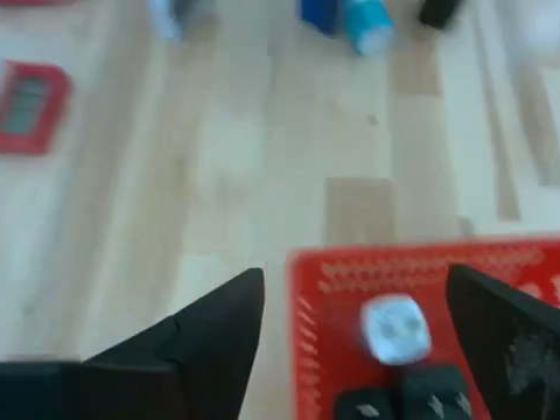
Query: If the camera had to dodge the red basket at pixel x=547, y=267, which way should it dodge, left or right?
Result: Left.
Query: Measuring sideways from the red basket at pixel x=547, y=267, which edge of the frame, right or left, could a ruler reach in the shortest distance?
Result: Right.
